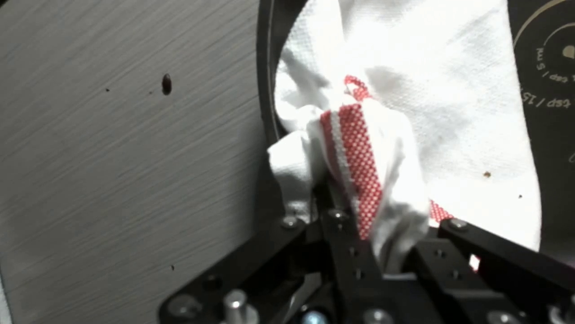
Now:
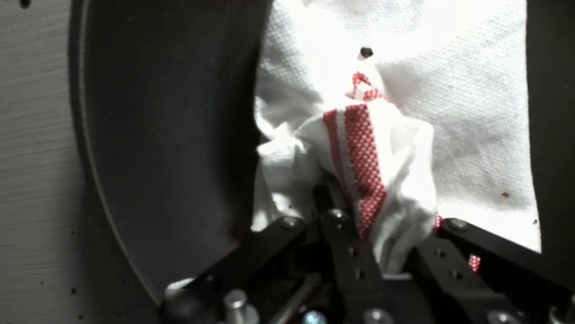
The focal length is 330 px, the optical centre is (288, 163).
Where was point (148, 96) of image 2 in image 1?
hidden
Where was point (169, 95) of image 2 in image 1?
hidden
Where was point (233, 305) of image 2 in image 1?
on the gripper
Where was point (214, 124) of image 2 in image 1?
hidden
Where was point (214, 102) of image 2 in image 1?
hidden
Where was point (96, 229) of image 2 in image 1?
hidden
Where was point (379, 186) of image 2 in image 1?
moved
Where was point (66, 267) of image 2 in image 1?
hidden
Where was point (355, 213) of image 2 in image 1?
on the gripper
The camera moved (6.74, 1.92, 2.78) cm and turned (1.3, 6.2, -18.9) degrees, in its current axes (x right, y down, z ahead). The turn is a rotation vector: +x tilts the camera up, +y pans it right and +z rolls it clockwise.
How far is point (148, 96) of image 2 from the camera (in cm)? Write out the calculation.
In image 1: hidden, so can't triangulate
Depth by eye ≈ 16.6 cm
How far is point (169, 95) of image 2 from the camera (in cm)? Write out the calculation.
In image 1: hidden, so can't triangulate
Depth by eye ≈ 17.4 cm
